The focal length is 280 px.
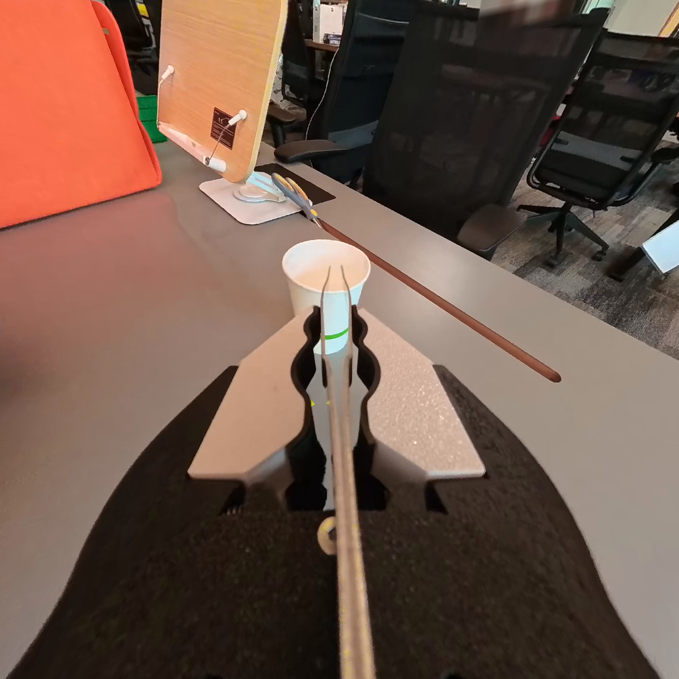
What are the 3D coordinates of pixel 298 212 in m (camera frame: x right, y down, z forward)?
(-0.084, -0.263, 0.589)

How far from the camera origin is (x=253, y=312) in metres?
0.389

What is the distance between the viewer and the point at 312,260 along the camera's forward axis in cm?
30.5

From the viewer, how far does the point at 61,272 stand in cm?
41.4

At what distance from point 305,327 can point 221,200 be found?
23.53 inches

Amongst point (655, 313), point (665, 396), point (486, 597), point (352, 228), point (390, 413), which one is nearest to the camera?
point (486, 597)

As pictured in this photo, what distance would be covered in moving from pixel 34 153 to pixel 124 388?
44.7cm

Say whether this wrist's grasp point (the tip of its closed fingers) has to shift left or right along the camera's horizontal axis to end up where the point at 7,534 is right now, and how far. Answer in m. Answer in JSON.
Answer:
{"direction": "left", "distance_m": 0.250}

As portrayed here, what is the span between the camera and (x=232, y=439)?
0.232 feet

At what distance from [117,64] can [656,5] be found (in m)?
8.531

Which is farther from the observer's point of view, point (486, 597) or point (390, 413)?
point (390, 413)

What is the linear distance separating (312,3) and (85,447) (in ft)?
12.486

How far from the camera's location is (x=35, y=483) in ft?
0.779

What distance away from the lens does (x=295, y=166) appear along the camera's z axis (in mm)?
755

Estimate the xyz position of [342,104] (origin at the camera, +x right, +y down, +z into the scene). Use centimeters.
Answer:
(1.1, -87.8, 106.4)

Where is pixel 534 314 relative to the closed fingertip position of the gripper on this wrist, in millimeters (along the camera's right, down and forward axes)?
(292, -23, 274)

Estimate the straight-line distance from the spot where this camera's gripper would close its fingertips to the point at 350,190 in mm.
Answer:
623

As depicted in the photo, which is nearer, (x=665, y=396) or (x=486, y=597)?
(x=486, y=597)

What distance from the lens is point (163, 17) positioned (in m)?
0.482

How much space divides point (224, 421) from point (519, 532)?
0.070 m

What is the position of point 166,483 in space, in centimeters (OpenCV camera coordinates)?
(-3.7, 3.1, 6.2)

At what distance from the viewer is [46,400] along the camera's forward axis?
0.286m

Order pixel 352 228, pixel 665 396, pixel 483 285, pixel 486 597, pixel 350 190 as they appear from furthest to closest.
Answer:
pixel 350 190 > pixel 352 228 > pixel 483 285 > pixel 665 396 > pixel 486 597

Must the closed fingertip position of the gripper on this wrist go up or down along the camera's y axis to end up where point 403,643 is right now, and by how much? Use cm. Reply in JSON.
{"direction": "down", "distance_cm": 5.6}

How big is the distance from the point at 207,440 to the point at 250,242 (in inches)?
19.21

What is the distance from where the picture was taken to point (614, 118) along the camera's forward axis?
1.398 m

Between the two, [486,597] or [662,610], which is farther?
[662,610]
